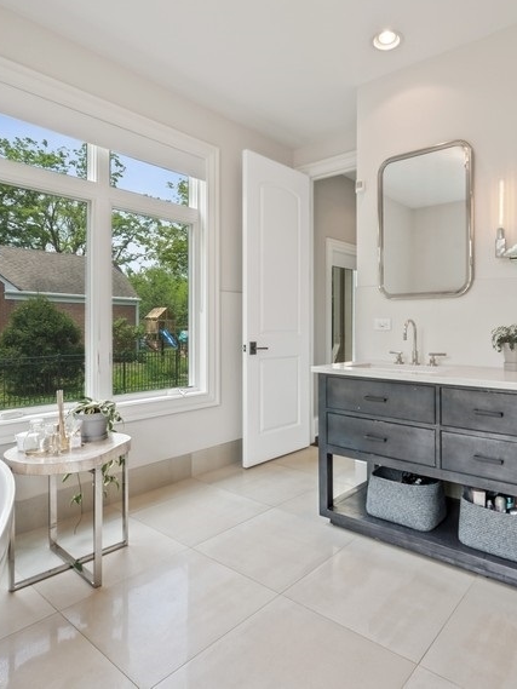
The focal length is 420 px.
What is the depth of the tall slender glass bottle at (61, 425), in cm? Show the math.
Endpoints: (61, 389), (63, 452)
True span ~ 27.8 cm
Span in the image = sqrt((63 - 61)**2 + (452 - 389)**2) = 63 px
Distance from the camera = focal length * true span / span in the image = 420 * 27.8 / 63 = 185.3 cm
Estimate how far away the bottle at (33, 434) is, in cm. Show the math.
Endpoints: (37, 418), (33, 454)
True span ~ 15.4 cm
Span in the image = sqrt((37 - 33)**2 + (454 - 418)**2) = 36 px
Distance from the camera = focal length * true span / span in the image = 420 * 15.4 / 36 = 179.7 cm
